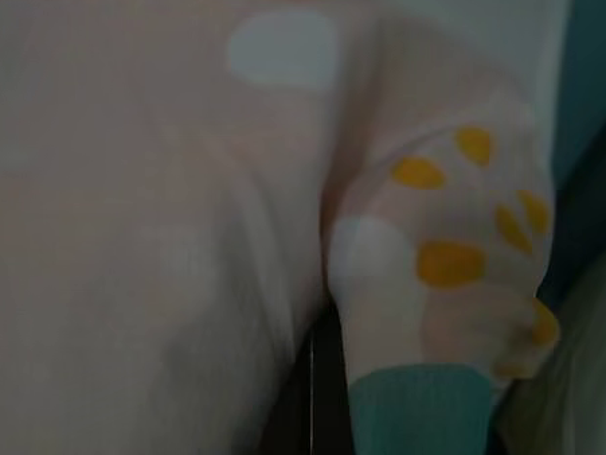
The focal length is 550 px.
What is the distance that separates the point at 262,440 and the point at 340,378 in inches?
0.52

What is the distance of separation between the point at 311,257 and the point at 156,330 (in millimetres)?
28

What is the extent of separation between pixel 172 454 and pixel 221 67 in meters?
0.074

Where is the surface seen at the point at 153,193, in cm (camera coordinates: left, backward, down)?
(2.6, -9.5, -0.6)

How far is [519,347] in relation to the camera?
0.085 meters

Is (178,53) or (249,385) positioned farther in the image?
(178,53)

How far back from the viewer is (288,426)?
7.0cm

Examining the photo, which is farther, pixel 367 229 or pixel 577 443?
pixel 577 443

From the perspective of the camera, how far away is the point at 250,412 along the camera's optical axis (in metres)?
0.077

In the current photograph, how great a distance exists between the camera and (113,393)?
0.071 metres

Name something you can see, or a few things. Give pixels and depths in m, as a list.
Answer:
- fabric [437, 255]: 0.087 m

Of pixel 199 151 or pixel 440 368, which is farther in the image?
pixel 199 151

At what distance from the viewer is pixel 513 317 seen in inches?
3.43

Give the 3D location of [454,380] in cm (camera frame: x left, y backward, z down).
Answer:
(-1.9, -6.7, 1.9)

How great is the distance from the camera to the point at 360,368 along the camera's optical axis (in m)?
0.073

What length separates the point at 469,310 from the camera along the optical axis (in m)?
0.082

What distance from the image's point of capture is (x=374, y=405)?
0.067 m

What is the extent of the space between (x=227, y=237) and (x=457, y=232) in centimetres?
3.9
